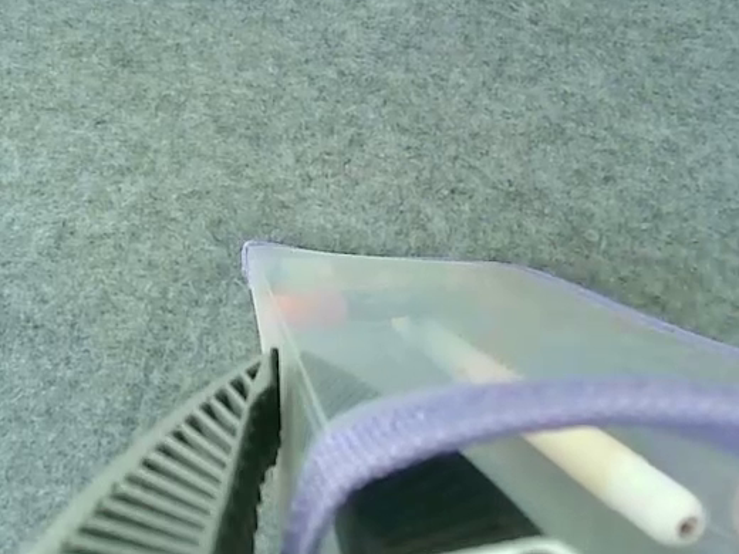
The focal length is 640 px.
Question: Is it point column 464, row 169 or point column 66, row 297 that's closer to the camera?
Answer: point column 66, row 297

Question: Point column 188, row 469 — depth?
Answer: 9.7 cm

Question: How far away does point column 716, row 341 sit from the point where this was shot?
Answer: 30.8 cm

